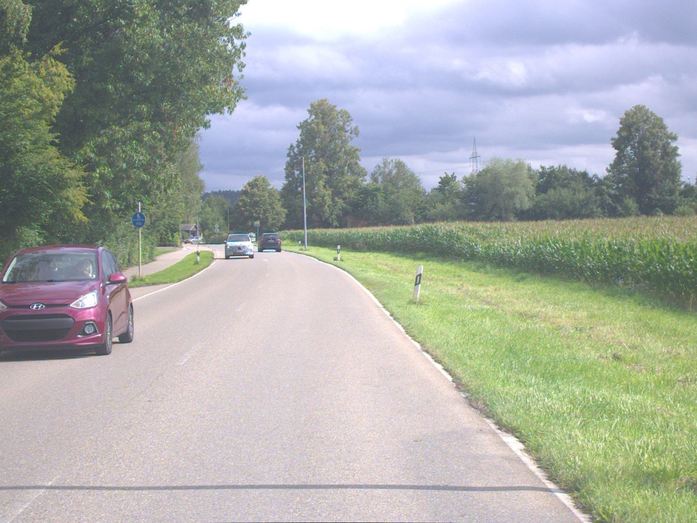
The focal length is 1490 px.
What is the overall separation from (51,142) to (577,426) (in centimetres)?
3869

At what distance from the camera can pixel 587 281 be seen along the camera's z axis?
41835mm

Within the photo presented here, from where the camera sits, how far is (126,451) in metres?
10.6

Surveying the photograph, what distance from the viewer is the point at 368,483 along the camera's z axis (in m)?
9.24

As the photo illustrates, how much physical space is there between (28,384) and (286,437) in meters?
5.34

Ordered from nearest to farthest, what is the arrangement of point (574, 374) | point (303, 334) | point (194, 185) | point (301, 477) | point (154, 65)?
1. point (301, 477)
2. point (574, 374)
3. point (303, 334)
4. point (154, 65)
5. point (194, 185)

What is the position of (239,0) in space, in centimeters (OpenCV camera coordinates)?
(-426, -1012, 5818)

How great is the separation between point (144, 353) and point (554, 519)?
40.0 feet

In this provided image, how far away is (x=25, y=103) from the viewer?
46.5 meters

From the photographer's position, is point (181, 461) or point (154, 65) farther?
point (154, 65)

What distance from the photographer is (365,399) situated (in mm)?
14052

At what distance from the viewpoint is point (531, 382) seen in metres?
15.1

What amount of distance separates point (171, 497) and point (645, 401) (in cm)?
679

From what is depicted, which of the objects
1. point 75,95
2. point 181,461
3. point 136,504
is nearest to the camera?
point 136,504

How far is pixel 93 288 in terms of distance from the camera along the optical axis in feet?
66.1

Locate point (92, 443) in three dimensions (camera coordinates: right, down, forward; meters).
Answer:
(-1.90, 1.34, 11.02)

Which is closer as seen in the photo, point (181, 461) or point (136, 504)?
point (136, 504)

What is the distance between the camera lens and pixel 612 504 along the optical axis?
8.25 metres

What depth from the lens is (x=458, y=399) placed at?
1404cm

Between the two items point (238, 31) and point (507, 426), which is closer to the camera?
point (507, 426)

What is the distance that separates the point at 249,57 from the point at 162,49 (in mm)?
4624

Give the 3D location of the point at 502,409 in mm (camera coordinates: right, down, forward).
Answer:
(1334, 1268, 12911)

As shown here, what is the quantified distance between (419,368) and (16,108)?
31.9 metres
